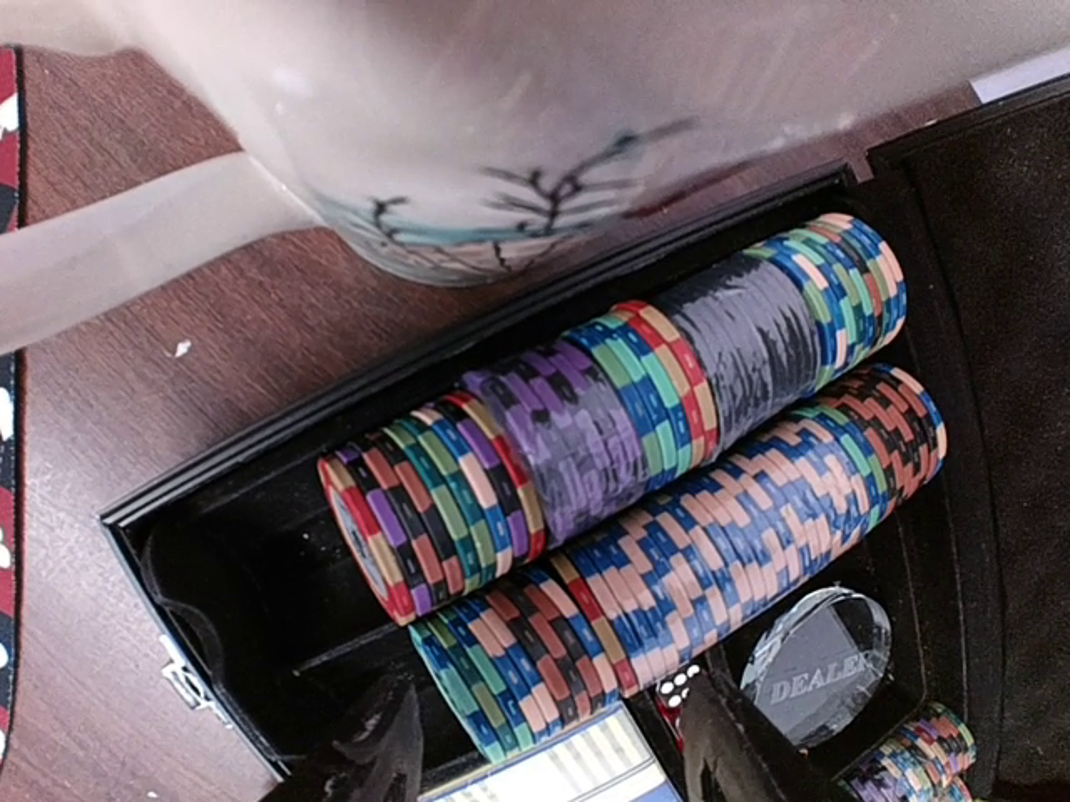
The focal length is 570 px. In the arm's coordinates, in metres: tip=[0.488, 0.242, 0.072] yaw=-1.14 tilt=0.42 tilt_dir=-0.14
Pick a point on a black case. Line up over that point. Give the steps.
Black case: at (228, 543)
Going straight down, the gripper lands at: (535, 664)
Offset right in the picture ≈ -0.069 m
Offset up in the picture ≈ 0.020 m
Picture right, in the arm's axes = (cos(yaw), sin(yaw)) = (cos(-1.14), sin(-1.14)) = (0.418, -0.909)
Picture up, in the arm's axes = (-sin(yaw), cos(yaw)) = (0.909, 0.418)
Move = offset right × picture right + offset up × picture up = -0.069 × (0.418, -0.909) + 0.020 × (0.909, 0.418) = (-0.011, 0.071) m
Goal = tip + move = (0.488, 0.242) + (-0.011, 0.071) = (0.477, 0.313) m
Length of the move = √((-0.011)² + 0.071²) = 0.072 m
Already lined up (within 0.02 m)? 0.072 ≥ 0.02, so no
